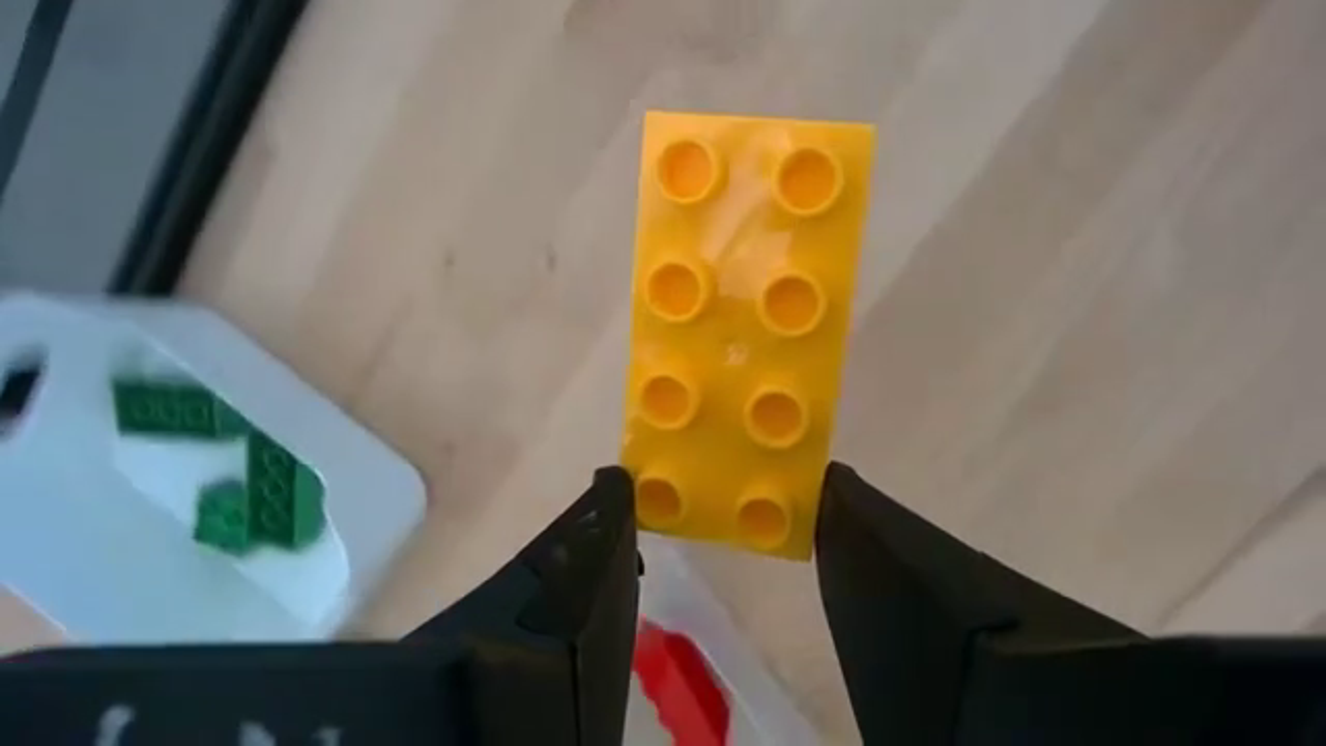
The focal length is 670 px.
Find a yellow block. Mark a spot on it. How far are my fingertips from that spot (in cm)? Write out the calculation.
Where the fingertips would meet: at (730, 496), depth: about 11.0 cm
Yellow block: at (753, 183), depth: about 9.3 cm
Forward = object depth - fingertip depth = 9.3 - 11.0 = -1.7 cm
Right of the fingertips: about 0.2 cm
Down from the fingertips: about -4.6 cm
Total distance = sqrt(forward^2 + right^2 + down^2) = sqrt((-1.7)^2 + 0.2^2 + (-4.6)^2) = 4.9 cm
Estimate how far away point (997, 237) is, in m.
0.294
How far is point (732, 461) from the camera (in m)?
0.099
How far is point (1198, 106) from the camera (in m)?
0.271
